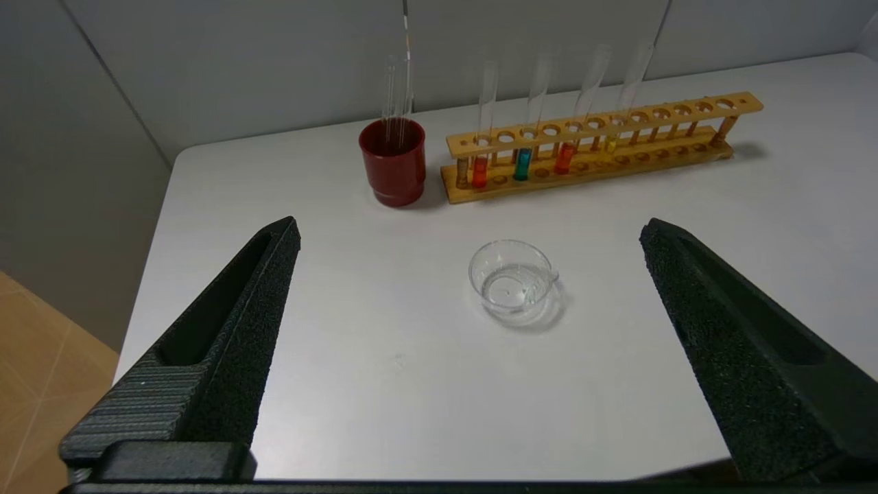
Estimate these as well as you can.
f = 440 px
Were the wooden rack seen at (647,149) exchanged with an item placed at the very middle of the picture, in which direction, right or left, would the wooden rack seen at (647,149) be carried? left
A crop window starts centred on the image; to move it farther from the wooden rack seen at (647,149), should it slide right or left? left
